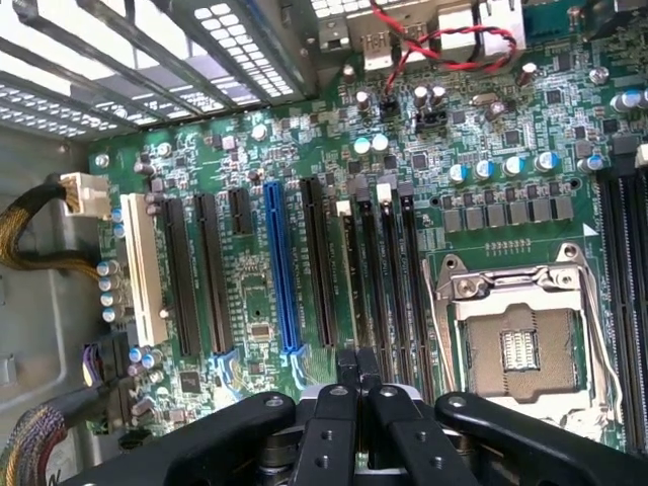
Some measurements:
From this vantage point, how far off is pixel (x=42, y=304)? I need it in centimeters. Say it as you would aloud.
twenty-one centimetres
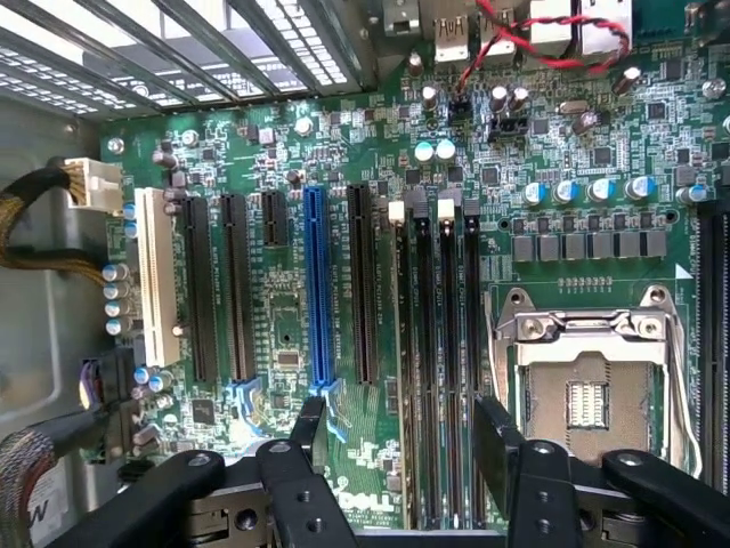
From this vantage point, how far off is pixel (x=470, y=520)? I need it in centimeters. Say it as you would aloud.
twenty centimetres
